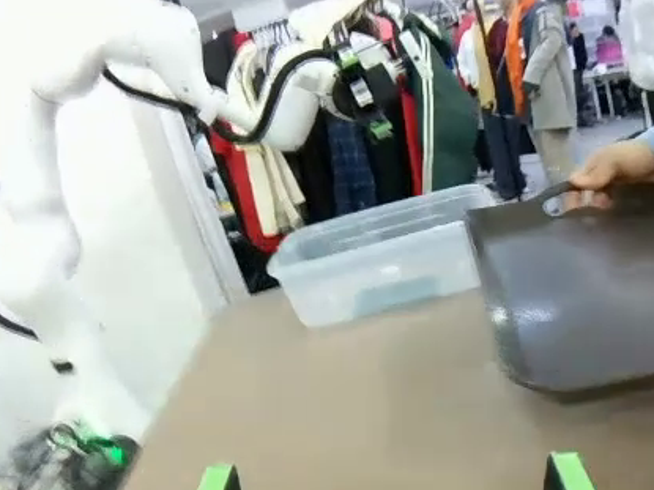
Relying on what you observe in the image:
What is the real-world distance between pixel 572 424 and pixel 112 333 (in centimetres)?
195.6

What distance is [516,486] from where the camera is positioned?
0.38 m

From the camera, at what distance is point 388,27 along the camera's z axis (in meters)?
1.86

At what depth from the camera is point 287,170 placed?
204.1 cm

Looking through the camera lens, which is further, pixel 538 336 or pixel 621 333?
pixel 538 336

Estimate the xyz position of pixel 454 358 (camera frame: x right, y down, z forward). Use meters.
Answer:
(0.139, 0.123, 0.600)

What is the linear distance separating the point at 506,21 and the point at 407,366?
3.19 metres

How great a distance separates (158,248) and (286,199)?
490 millimetres

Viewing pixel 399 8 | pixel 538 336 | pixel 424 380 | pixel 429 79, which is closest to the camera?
pixel 538 336

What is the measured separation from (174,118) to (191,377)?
64.19 inches

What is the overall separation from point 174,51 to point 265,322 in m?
0.46

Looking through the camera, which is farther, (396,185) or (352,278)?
(396,185)

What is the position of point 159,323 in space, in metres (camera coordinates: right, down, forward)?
(-0.627, 0.282, 2.046)

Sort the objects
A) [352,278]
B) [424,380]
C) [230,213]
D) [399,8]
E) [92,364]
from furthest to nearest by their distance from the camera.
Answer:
[230,213] > [399,8] > [92,364] > [352,278] > [424,380]

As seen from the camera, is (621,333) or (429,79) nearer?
(621,333)

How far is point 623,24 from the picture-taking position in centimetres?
208.1

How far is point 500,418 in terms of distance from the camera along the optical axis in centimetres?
47.1

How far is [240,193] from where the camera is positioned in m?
2.15

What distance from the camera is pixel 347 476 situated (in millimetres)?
465

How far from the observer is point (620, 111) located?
247.96 inches

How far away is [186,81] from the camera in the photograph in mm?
871

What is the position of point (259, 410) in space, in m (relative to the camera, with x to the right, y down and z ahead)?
(-0.079, 0.187, 0.626)

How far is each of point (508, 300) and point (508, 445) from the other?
124 millimetres
